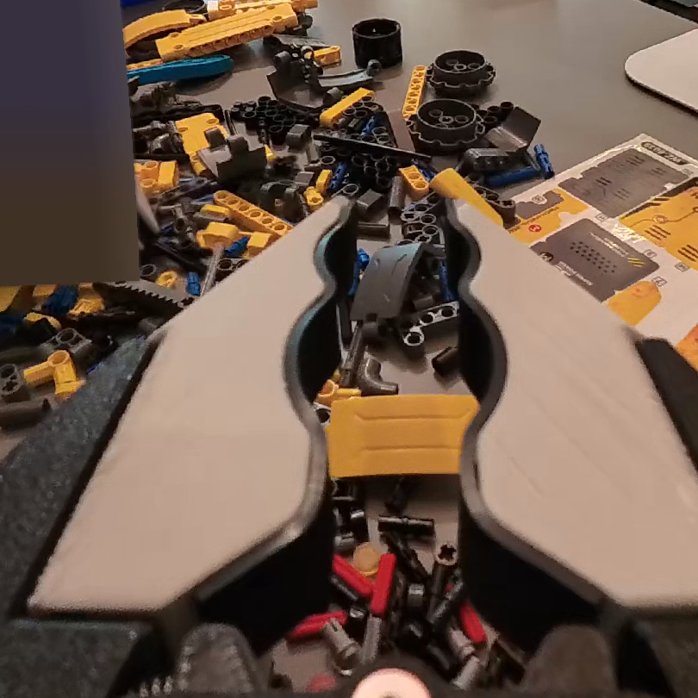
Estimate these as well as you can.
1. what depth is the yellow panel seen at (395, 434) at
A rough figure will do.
21 cm
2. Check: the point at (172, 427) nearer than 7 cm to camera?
no
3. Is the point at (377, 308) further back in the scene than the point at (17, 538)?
yes
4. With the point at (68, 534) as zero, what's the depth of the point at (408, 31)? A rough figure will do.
37 cm
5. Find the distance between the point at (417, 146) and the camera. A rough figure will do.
34 cm
